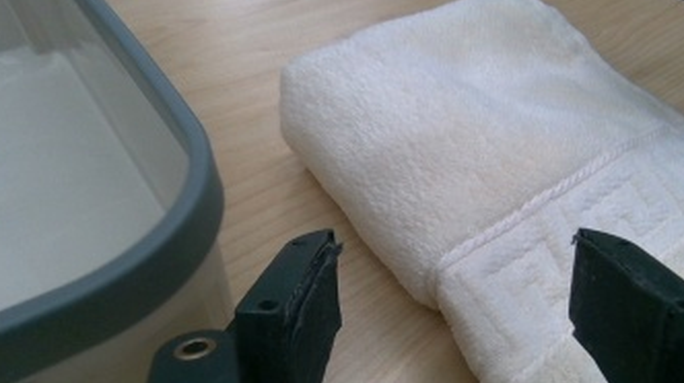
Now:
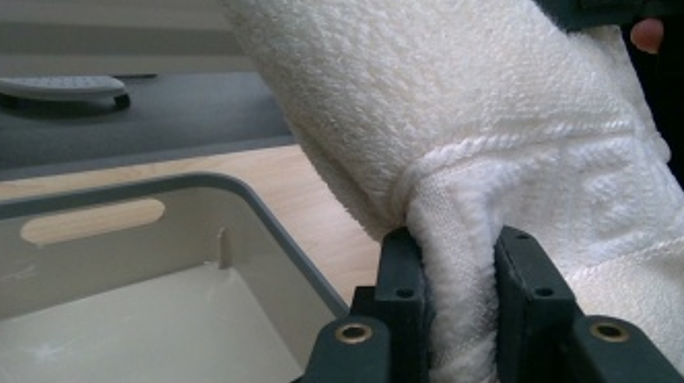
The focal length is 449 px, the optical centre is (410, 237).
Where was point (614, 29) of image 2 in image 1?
moved
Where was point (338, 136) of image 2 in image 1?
moved
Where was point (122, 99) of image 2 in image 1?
out of view
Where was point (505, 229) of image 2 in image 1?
moved
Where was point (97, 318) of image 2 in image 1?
out of view
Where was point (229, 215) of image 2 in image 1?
out of view
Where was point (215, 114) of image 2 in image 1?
out of view
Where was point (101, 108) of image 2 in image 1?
out of view
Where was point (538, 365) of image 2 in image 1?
on the gripper
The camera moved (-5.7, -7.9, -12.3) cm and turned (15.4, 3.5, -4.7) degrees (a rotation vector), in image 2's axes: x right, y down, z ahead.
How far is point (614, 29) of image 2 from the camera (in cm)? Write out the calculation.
In image 1: it moved, so can't triangulate
Estimated depth: about 18.4 cm
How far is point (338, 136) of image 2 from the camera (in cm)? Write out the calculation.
In image 1: it moved, so can't triangulate
Estimated depth: about 9.6 cm
